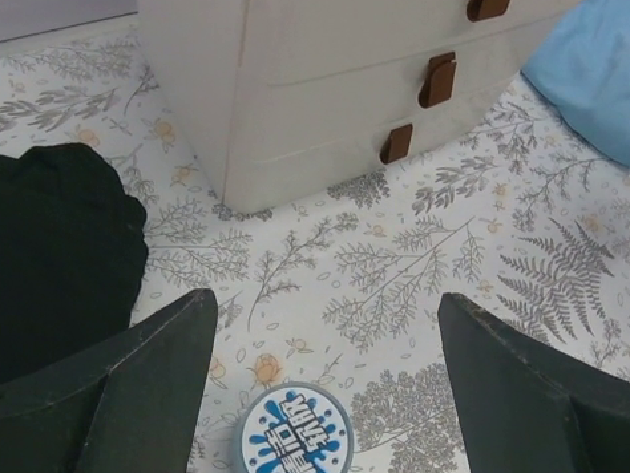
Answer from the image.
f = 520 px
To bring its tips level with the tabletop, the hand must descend 22.7 cm.
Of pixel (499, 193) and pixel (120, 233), pixel (499, 193) is lower.
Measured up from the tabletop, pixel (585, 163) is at 0.0 cm.
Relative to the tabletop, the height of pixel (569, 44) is 2.8 cm.
